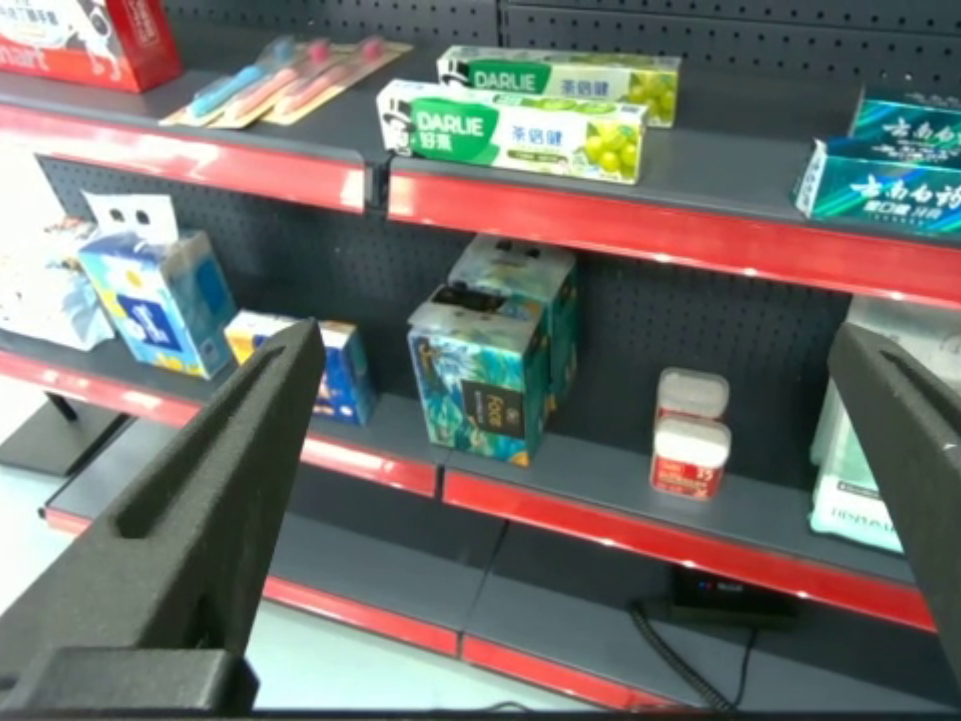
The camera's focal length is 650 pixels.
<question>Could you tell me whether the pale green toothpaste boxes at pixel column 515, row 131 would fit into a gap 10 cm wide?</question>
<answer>yes</answer>
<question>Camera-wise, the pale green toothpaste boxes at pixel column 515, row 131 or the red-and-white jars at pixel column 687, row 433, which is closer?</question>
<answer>The pale green toothpaste boxes, it seems.</answer>
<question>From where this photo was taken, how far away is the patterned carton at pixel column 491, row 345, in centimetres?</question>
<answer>Close to 67.2 cm.</answer>
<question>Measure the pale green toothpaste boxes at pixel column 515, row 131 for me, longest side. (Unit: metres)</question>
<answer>Maybe 0.216 m.</answer>
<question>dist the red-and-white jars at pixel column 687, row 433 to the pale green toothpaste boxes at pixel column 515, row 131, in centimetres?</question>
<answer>About 39.0 cm.</answer>
